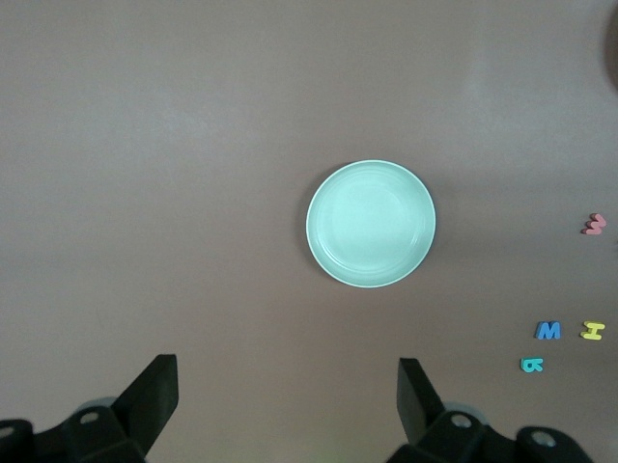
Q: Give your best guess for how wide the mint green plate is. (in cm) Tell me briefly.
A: Something like 19.8 centimetres.
